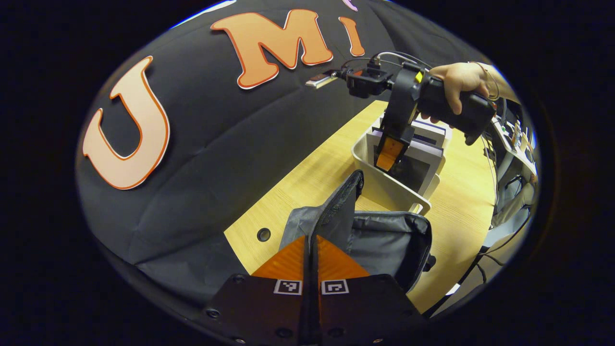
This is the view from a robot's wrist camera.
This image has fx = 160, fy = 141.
Is the gap between the camera and the white bookshelf seen at column 384, row 190 smaller than 300 millimetres? Reply YES or NO. NO
Is the gap between the camera and point column 375, row 108 smaller than 500 millimetres? Reply YES or NO. NO
Is the gap between the camera and point column 312, row 192 smaller than 400 millimetres? Reply YES or NO. NO
Is the gap between the camera and the grey schoolbag seen at column 384, row 240 smaller than 600 millimetres? Reply YES or NO. YES
Is the gap between the camera and point column 298, row 201 smaller than 1000 millimetres? Reply YES or NO. YES
Is the gap between the camera and point column 188, row 168 smaller than 100 millimetres? Reply YES or NO. NO
what depth is point column 357, row 123 at
Give it in millimetres. Roughly is fine. Say it as you would aloud. Seven hundred twenty millimetres
